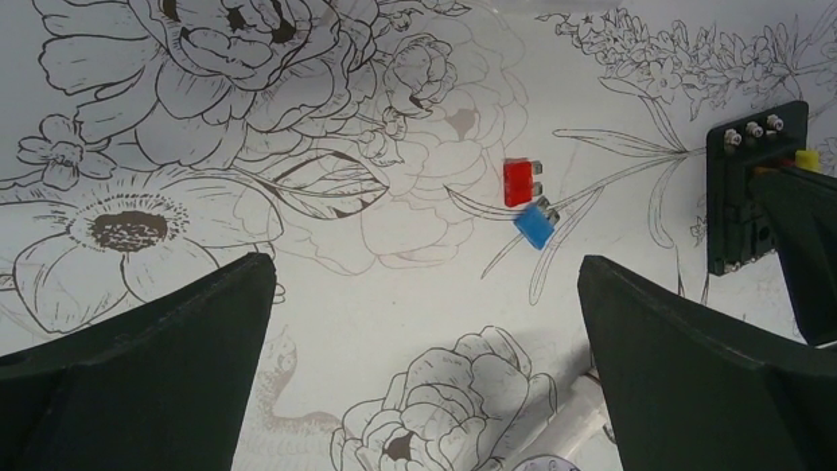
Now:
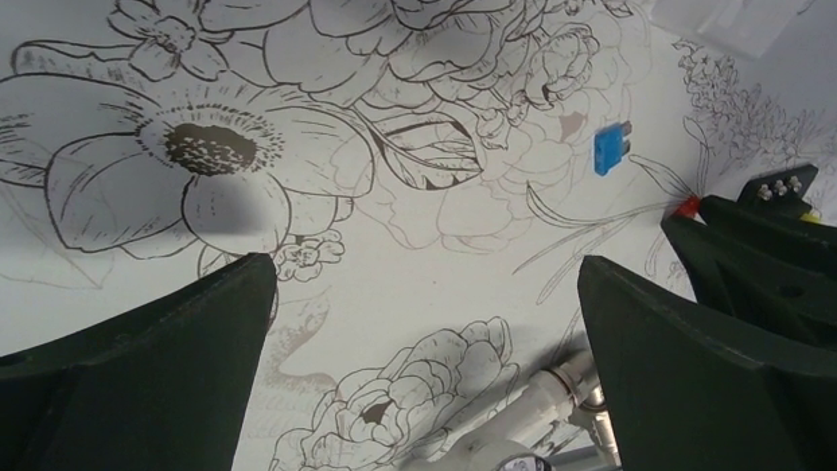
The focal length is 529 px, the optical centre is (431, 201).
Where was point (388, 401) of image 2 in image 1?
[408, 433]
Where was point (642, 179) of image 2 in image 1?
[586, 150]
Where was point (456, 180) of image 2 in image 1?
[365, 203]
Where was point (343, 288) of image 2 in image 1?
[301, 325]
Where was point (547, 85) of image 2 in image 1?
[413, 95]
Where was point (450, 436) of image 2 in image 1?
[504, 466]
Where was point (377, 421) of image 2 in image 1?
[406, 457]
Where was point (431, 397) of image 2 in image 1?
[457, 424]
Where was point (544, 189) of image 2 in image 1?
[468, 188]
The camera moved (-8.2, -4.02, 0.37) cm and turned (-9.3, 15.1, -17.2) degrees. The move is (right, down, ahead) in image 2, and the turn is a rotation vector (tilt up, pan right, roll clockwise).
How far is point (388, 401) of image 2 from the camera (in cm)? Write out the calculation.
Match in image 1: (408, 433)
Lens distortion: small
Without the rotation = (408, 433) rotated by (9.3, -15.1, 17.2) degrees = (213, 310)
Disparity in x = 213 - 388 = -175 px
Pixels from centre = 213 - 431 = -218 px
Depth = (focal length · move right - pixels from centre · move ahead) / disparity = (529 · (-8.2) - (-218) · 0.37) / (-175) = (-4337.8 - (-80.66)) / (-175) = -4257.14 / (-175) = 24.3 cm
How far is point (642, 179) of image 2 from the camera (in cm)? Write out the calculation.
Match in image 1: (586, 150)
Lens distortion: small
Without the rotation = (586, 150) rotated by (9.3, -15.1, 17.2) degrees = (466, 93)
Disparity in x = 466 - 642 = -176 px
Pixels from centre = 466 - 431 = 35 px
Depth = (focal length · move right - pixels from centre · move ahead) / disparity = (529 · (-8.2) - 35 · 0.37) / (-176) = (-4337.8 - 12.95) / (-176) = -4350.75 / (-176) = 24.7 cm
